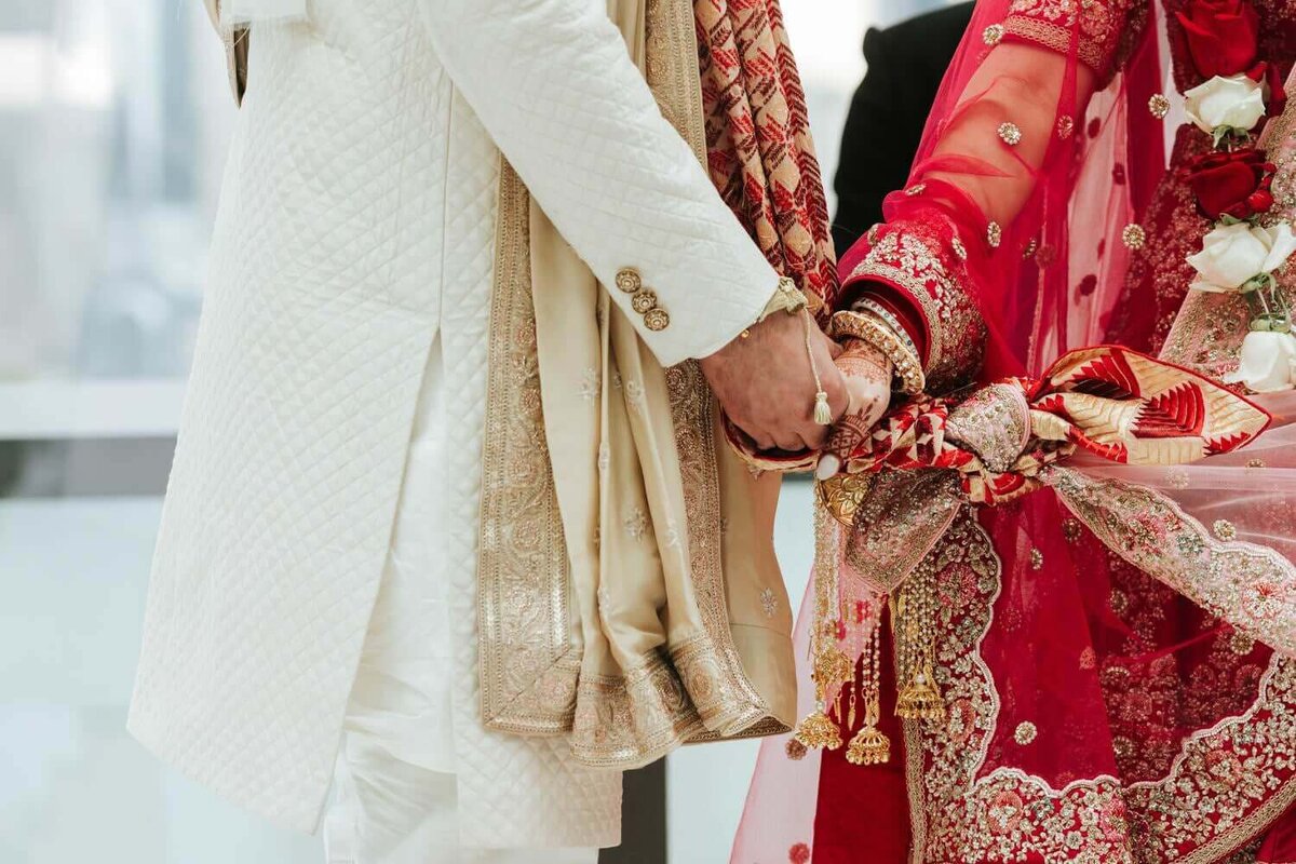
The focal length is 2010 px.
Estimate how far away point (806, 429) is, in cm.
117.1
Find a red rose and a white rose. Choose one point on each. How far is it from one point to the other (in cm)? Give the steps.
Red rose: at (1231, 183), depth ≈ 128.3 cm
White rose: at (1226, 103), depth ≈ 129.2 cm
Gap across the image ≈ 5.3 cm
Depth gap = 129.2 − 128.3 = 0.9 cm
Total distance = √(gap across the image² + depth gap²) = √(5.3² + 0.9²) = 5.4 cm
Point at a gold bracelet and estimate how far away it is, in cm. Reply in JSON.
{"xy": [883, 345], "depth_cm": 122.7}
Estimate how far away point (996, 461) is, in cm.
121.1
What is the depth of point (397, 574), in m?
1.169
